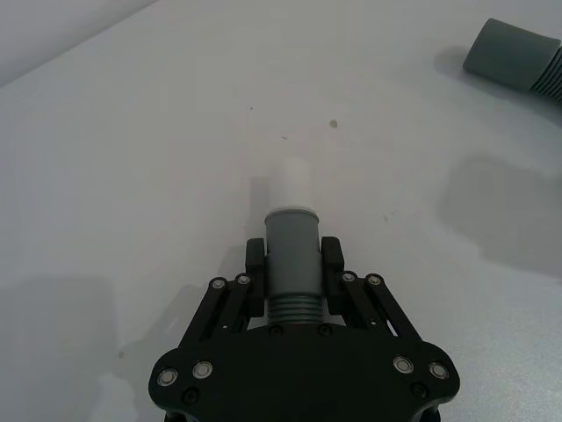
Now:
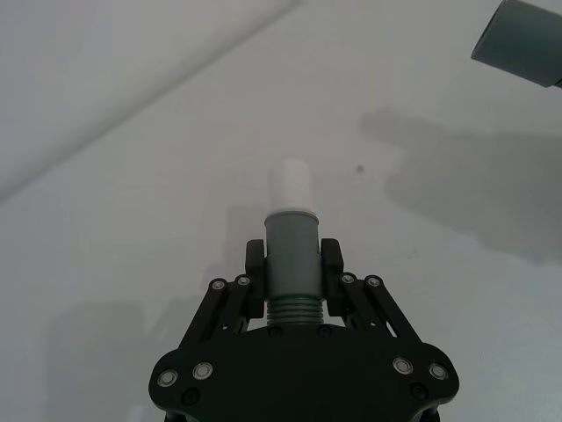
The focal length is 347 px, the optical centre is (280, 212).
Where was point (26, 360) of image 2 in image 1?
out of view
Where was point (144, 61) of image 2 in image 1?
out of view
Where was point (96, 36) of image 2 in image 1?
out of view
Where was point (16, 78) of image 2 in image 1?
out of view
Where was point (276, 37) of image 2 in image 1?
out of view
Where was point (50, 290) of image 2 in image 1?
out of view
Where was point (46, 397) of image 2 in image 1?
out of view
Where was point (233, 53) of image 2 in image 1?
out of view
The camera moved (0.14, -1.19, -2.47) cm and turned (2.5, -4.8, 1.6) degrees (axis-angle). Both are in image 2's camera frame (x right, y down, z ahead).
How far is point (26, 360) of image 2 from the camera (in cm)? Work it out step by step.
Match in image 1: out of view, so can't triangulate
Estimated depth ≈ 16.3 cm
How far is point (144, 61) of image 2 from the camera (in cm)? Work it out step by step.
Match in image 1: out of view, so can't triangulate
Estimated depth ≈ 23.8 cm
